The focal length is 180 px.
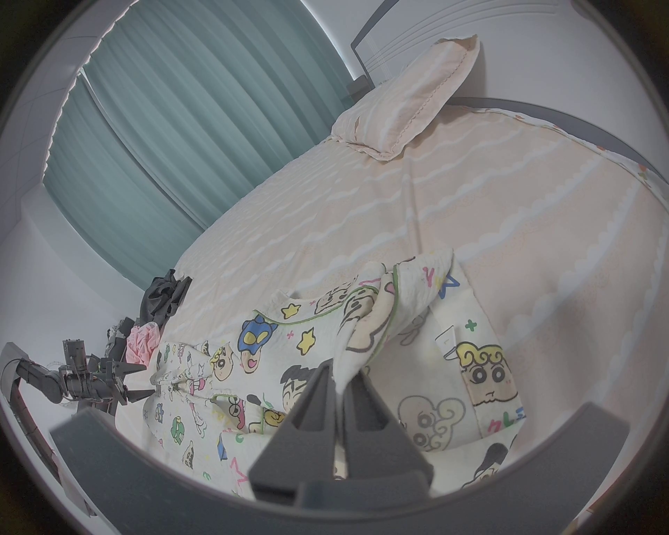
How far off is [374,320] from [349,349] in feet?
0.067

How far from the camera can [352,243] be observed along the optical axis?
0.716 ft

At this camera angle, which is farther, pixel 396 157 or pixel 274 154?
pixel 274 154

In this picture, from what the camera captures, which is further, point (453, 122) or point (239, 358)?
point (453, 122)

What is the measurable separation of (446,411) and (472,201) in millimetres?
201

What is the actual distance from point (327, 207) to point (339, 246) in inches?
4.65

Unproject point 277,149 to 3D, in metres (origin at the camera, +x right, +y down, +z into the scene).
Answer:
(-0.437, -0.910, 1.204)

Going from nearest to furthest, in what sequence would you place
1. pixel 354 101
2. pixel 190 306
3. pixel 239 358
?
pixel 239 358 → pixel 190 306 → pixel 354 101

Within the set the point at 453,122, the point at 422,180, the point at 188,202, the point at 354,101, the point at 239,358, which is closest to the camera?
the point at 239,358

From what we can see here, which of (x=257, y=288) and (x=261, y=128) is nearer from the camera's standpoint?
(x=257, y=288)

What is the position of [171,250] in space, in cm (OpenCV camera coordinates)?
(-174.4, -18.6, 151.7)

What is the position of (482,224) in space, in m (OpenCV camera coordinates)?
(0.145, -0.042, 0.143)

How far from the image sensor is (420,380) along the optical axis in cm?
10.0

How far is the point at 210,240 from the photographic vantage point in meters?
0.807

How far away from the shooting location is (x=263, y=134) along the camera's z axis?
1.106 meters

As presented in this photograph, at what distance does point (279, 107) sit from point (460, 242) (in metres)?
1.509

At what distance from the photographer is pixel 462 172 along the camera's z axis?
0.197 m

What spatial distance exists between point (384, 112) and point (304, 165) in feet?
1.457

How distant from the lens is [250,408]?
14.0 cm

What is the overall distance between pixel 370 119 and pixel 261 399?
1.747 feet

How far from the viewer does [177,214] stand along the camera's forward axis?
51.56 inches

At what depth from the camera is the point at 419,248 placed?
0.535ft

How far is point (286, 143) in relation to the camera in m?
1.192
